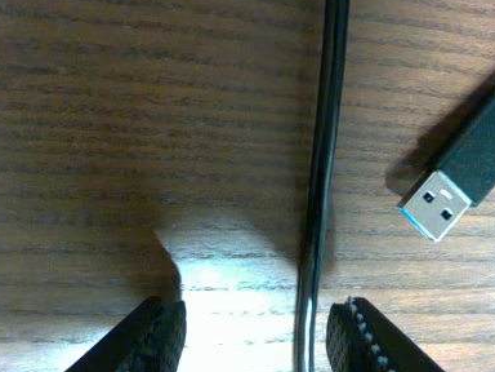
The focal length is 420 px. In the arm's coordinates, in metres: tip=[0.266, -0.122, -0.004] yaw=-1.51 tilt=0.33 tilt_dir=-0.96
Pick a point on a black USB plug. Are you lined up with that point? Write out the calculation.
Black USB plug: pixel (473, 160)
Spot straight below the gripper: (243, 300)
Error right in the image ≈ 0.052 m
Error up in the image ≈ 0.035 m
Image right, in the arm's axes = (cos(yaw), sin(yaw)) = (cos(-1.51), sin(-1.51)) = (0.061, -0.998)
Image up, in the arm's axes = (-sin(yaw), cos(yaw)) = (0.998, 0.061)
Move = error right × image right + error up × image up = 0.052 × (0.061, -0.998) + 0.035 × (0.998, 0.061) = (0.038, -0.050) m
New position = tip + move = (0.266, -0.122) + (0.038, -0.050) = (0.304, -0.172) m
Length of the move = √(0.038² + (-0.050)²) = 0.063 m
Lined up (within 0.02 m)? 0.063 ≥ 0.02, so no
